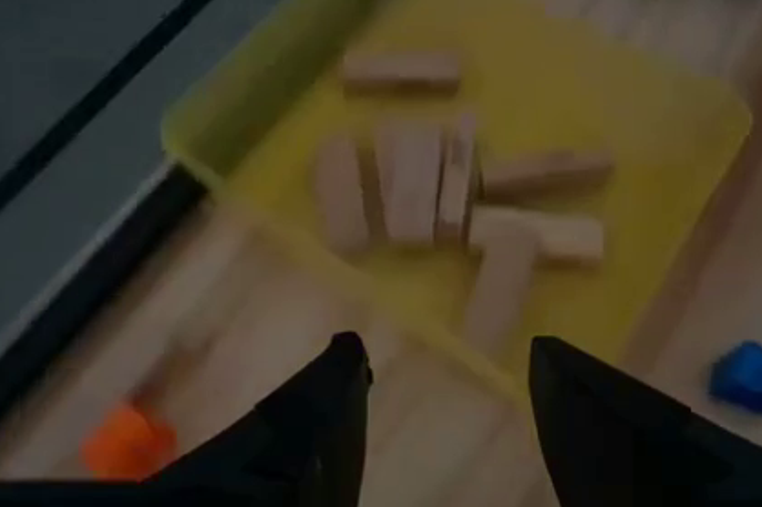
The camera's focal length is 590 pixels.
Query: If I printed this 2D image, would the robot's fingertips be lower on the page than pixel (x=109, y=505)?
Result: No
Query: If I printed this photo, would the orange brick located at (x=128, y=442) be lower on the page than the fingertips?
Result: Yes
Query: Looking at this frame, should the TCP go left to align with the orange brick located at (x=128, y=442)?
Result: Yes
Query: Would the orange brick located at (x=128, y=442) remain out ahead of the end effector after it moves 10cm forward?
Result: Yes
